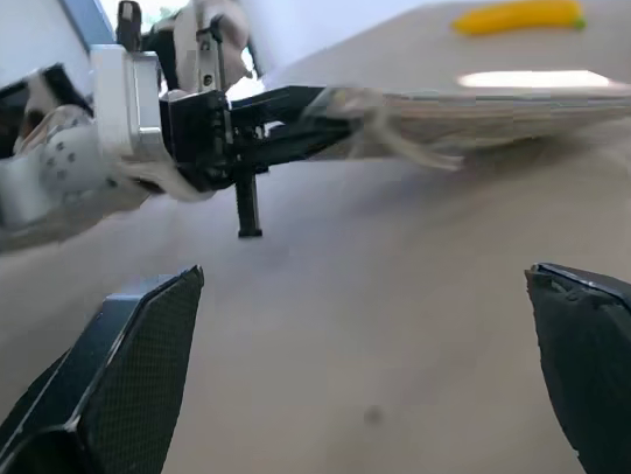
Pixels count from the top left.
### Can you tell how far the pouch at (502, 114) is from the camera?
29.5 centimeters.

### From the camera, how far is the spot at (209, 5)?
28.6 centimeters.

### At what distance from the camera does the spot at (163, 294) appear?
8.1 centimeters.

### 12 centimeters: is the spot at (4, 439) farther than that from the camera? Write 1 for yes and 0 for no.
0

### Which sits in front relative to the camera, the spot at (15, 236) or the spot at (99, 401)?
The spot at (99, 401).

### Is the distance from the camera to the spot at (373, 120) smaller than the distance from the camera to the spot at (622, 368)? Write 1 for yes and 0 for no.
0

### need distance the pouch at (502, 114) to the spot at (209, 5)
19.9 centimeters.

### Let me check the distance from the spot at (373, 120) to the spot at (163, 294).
21.3 centimeters.

